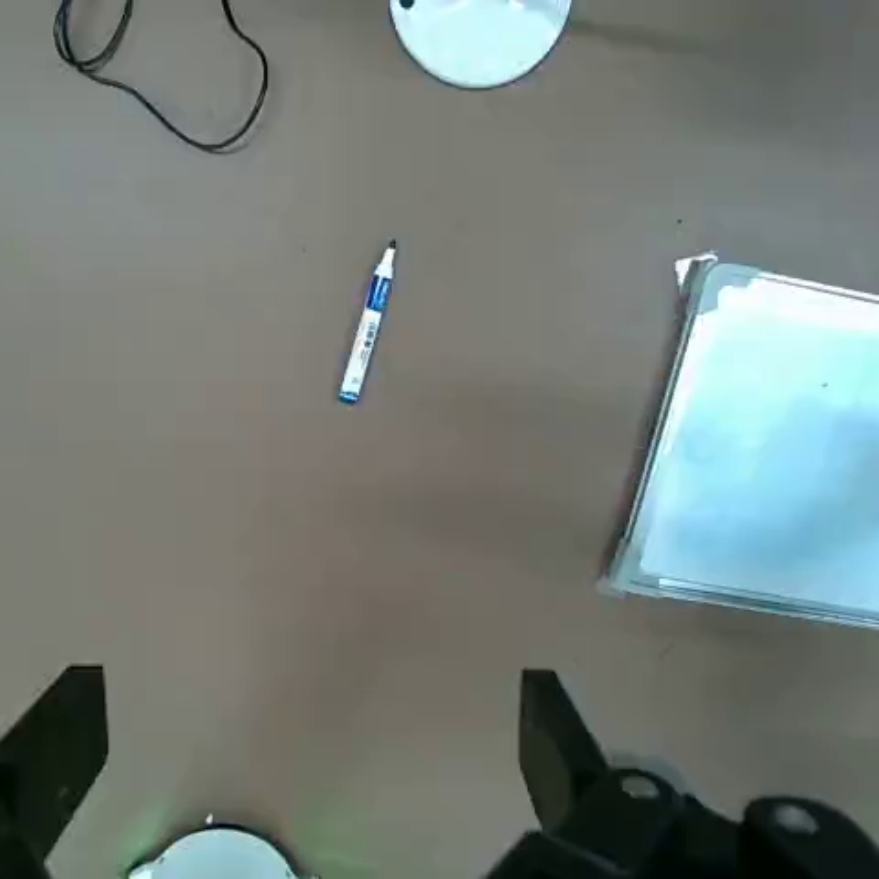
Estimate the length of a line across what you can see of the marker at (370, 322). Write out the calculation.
Actual size ≈ 13.6 cm
Endpoints: (347, 401), (394, 241)
Apparent size = √((394 − 347)² + (401 − 241)²) = 167 px
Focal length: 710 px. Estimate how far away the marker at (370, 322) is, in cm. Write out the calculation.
Distance = focal length × actual size / apparent size = 710 × 13.6 / 167 = 57.8 cm
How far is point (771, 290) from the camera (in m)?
0.59
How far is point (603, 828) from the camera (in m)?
0.09
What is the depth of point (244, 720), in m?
0.67
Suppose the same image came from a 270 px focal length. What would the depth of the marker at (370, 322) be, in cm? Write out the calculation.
Distance = focal length × actual size / apparent size = 270 × 13.6 / 167 = 22.0 cm
